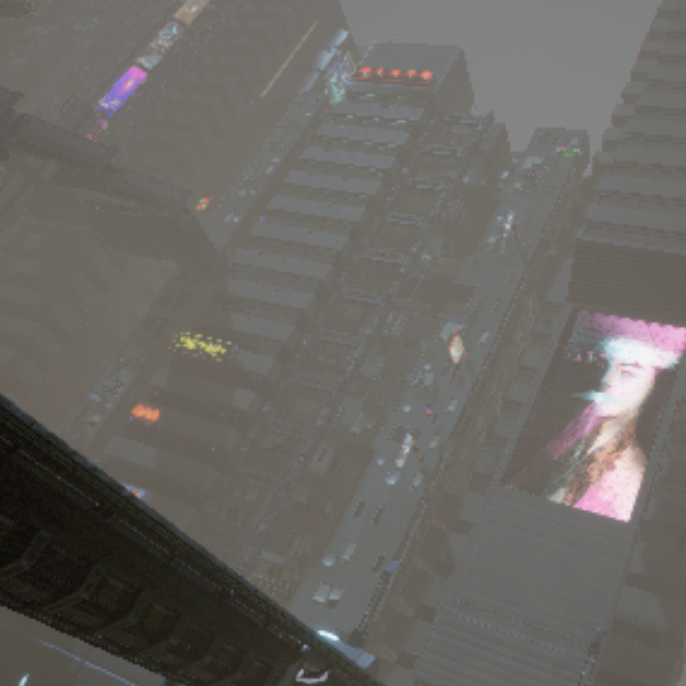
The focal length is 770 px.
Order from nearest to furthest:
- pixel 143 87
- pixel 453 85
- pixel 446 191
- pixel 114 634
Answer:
1. pixel 114 634
2. pixel 446 191
3. pixel 453 85
4. pixel 143 87

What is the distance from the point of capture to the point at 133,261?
7875cm

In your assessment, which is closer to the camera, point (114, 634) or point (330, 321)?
point (114, 634)

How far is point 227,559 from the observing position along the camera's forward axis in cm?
5164

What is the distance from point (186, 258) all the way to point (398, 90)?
2418cm

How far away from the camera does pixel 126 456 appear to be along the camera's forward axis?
56032 mm

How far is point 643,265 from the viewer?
4953cm

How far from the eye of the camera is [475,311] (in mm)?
57047

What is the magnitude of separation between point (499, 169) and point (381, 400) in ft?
87.3

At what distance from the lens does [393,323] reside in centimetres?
5925

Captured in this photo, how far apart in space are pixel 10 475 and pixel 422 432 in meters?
42.8

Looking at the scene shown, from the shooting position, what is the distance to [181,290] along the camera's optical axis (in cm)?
6718

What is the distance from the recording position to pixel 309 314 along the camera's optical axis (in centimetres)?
5926

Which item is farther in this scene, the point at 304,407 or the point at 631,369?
the point at 631,369

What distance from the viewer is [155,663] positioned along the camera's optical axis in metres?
15.3

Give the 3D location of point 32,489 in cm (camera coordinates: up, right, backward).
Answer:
(-208, -418, -1123)

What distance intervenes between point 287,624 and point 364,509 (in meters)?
33.1

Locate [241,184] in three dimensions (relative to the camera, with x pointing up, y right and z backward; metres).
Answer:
(13.87, -8.47, -72.87)

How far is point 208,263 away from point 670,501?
39.1 m

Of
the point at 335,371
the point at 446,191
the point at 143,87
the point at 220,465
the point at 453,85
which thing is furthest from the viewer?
the point at 143,87

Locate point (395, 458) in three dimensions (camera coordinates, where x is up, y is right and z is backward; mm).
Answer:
(-7291, 3458, -47612)

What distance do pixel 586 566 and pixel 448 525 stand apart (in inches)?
474

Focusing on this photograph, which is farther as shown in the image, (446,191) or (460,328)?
(446,191)
